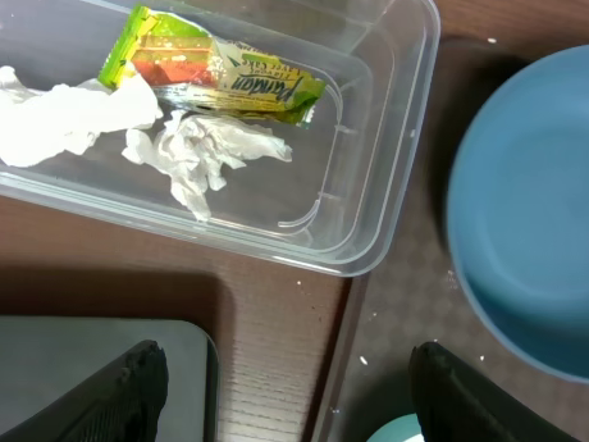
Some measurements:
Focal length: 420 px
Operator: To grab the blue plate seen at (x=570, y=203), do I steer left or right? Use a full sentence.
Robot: Relative to my fingers, the blue plate seen at (x=570, y=203) is on my right.
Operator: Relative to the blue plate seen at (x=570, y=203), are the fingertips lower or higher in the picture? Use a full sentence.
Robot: The fingertips are lower in the picture.
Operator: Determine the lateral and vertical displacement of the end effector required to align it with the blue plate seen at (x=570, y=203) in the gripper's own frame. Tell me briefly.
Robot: Go 20.5cm to the right and 5.0cm down.
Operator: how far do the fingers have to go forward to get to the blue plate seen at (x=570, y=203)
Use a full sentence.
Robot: The approach-axis offset between the TCP and the blue plate seen at (x=570, y=203) is 20.2cm.
